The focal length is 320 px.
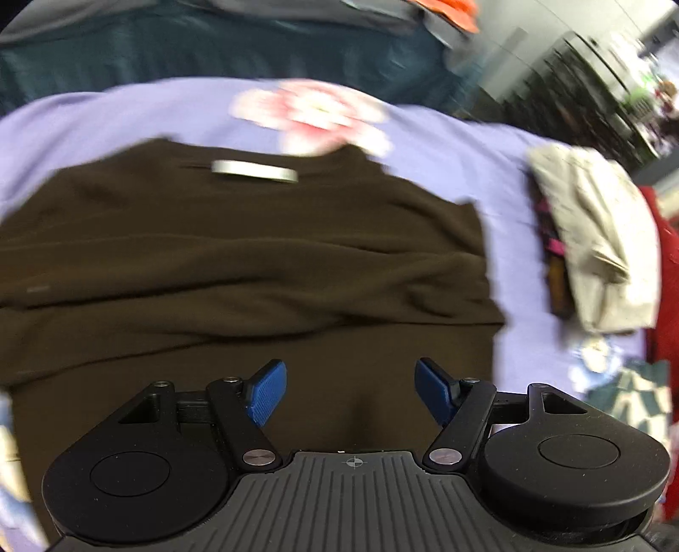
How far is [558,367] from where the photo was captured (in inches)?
11.14

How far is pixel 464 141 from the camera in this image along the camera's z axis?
0.343m

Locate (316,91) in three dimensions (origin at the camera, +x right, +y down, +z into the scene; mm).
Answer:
(-36, -212, 297)

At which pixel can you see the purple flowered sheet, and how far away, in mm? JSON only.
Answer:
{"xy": [446, 140], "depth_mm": 331}

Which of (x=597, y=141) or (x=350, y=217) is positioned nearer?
(x=350, y=217)

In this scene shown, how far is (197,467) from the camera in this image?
0.053 m

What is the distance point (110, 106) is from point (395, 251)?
0.298 m

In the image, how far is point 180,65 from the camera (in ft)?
1.679

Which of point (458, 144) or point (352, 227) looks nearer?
point (352, 227)

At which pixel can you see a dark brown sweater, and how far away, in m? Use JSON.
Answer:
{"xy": [238, 263], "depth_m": 0.194}

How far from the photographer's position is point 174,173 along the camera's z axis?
194mm

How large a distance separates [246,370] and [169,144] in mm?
176

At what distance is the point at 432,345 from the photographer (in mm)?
228

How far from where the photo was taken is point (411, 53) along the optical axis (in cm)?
50.3

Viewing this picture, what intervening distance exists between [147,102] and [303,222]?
0.201 m

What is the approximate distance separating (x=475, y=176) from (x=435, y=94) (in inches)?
19.89

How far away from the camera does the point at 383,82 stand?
0.574m

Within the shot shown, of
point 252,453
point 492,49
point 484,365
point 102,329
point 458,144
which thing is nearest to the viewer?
point 252,453

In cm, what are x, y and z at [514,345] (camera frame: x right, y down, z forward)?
(15.4, 5.5, 26.8)
